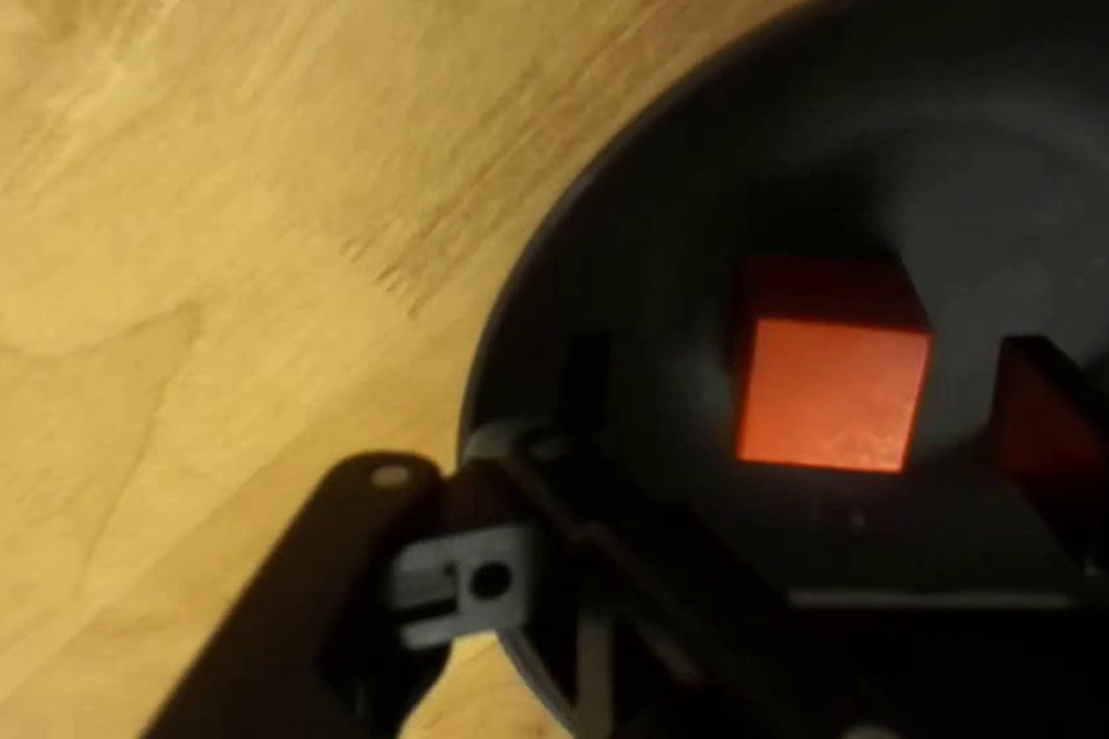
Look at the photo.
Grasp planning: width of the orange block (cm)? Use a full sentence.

The real-world width of the orange block is close to 3.3 centimetres.

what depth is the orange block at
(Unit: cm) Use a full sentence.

Along the camera's viewing axis, the orange block is 17.3 centimetres out.

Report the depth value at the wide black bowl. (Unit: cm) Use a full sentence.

Seen from the camera, the wide black bowl lies at a depth of 18.4 centimetres.

